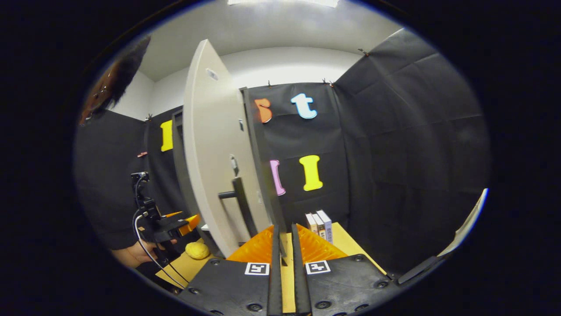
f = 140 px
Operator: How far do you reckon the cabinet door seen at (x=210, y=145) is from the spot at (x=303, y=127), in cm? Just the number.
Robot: 94.3
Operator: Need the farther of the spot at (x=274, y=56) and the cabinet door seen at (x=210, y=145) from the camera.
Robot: spot at (x=274, y=56)
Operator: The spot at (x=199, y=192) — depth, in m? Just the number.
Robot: 0.131
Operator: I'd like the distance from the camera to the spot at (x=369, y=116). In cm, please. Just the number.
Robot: 73.6
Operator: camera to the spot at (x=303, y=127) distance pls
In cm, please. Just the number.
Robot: 103.7
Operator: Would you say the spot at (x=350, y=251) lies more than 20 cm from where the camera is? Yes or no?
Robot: Yes
